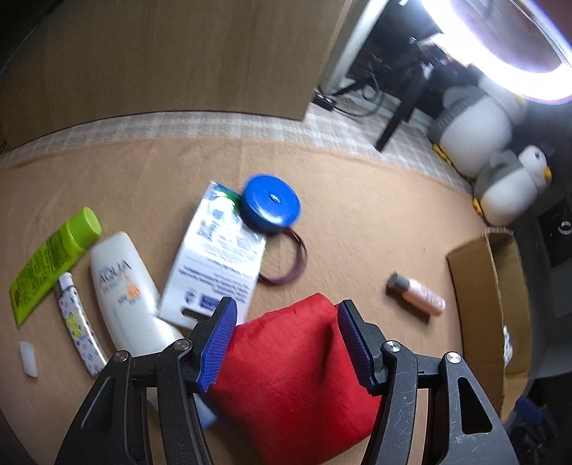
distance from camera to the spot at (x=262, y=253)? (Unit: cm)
15.1 centimeters.
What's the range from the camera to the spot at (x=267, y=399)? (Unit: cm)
8.4 centimeters.
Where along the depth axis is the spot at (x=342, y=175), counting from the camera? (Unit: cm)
21.3 centimeters.
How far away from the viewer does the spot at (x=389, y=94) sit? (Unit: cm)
31.3 centimeters.
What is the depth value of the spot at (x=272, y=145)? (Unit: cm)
20.5 centimeters.
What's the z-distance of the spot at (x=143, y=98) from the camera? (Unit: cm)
16.7 centimeters.
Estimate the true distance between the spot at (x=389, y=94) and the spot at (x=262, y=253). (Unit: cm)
40.0 centimeters.
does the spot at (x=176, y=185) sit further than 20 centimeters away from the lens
No.
